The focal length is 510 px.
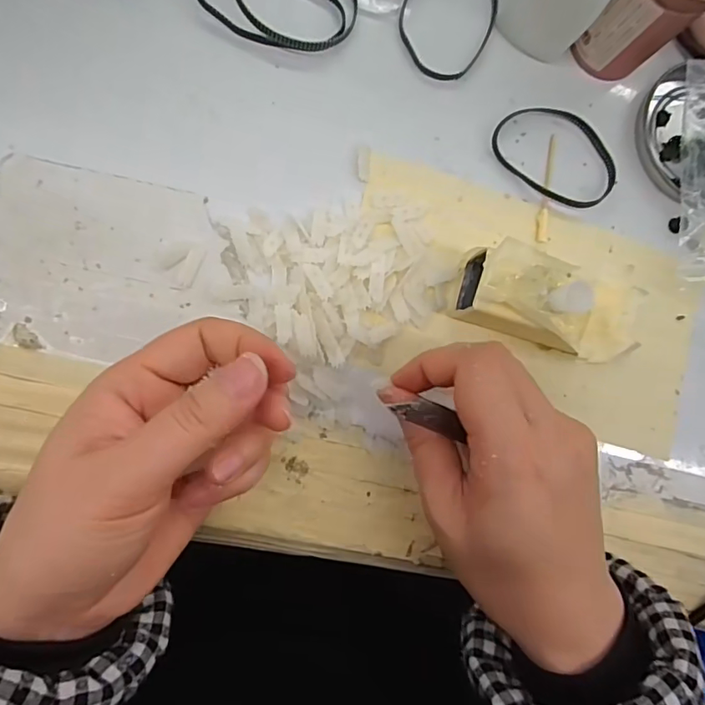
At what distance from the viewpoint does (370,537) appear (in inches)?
9.85

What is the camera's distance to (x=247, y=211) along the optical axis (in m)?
0.246

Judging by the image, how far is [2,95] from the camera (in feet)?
0.755

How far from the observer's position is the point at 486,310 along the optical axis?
0.763ft

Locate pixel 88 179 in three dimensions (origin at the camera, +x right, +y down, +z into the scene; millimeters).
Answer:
(-122, -80, 235)

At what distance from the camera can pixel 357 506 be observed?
250 mm

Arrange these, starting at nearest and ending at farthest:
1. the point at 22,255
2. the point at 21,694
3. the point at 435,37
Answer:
the point at 21,694 → the point at 22,255 → the point at 435,37

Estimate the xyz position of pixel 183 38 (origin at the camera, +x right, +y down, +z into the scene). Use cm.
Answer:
(-8.1, -15.1, 24.4)

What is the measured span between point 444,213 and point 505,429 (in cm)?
12.8

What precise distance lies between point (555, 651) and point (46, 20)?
34.9cm

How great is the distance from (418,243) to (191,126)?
0.124 metres

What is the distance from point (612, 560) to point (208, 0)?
33.3cm

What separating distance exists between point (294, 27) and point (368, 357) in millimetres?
163

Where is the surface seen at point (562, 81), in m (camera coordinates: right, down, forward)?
(0.115, -0.149, 0.280)

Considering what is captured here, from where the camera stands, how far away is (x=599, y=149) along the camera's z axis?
27.8cm

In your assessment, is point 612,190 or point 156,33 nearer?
point 156,33

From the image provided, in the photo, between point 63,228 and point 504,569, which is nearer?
point 504,569

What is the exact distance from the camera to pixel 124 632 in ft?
0.679

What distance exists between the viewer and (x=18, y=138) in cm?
23.1

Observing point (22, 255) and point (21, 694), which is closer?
point (21, 694)

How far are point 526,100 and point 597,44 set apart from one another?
4.2cm

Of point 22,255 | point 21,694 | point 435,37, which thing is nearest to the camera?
point 21,694

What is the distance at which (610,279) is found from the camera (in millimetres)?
241
